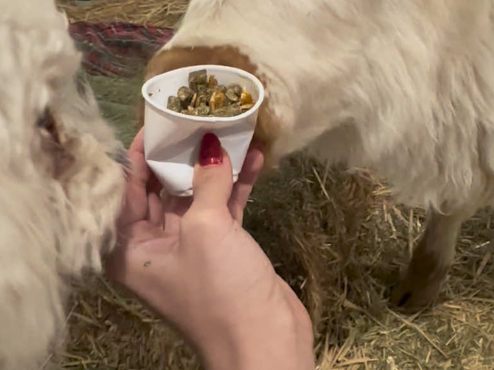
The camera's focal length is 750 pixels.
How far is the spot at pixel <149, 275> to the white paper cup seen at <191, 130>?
8.2 centimetres

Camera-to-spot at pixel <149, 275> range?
40.0 centimetres

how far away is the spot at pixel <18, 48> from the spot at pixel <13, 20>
1.3 centimetres

